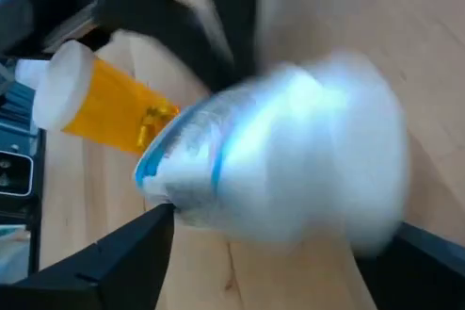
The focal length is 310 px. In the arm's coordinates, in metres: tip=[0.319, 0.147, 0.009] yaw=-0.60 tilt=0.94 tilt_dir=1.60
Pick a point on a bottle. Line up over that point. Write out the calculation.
Bottle: pixel (280, 161)
Spot straight below the gripper: (272, 224)
Offset right in the image ≈ 0.022 m
Offset up in the image ≈ 0.008 m
Image right, in the arm's axes = (cos(yaw), sin(yaw)) = (cos(-0.60), sin(-0.60)) = (0.825, -0.565)
Image up, in the arm's axes = (-sin(yaw), cos(yaw)) = (0.565, 0.825)
Move = offset right × image right + offset up × image up = 0.022 × (0.825, -0.565) + 0.008 × (0.565, 0.825) = (0.023, -0.006) m
New position = tip + move = (0.319, 0.147) + (0.023, -0.006) = (0.342, 0.141) m
Distance to move = √(0.023² + (-0.006)²) = 0.024 m
Lined up to begin with (within 0.02 m)? 0.024 ≥ 0.02, so no
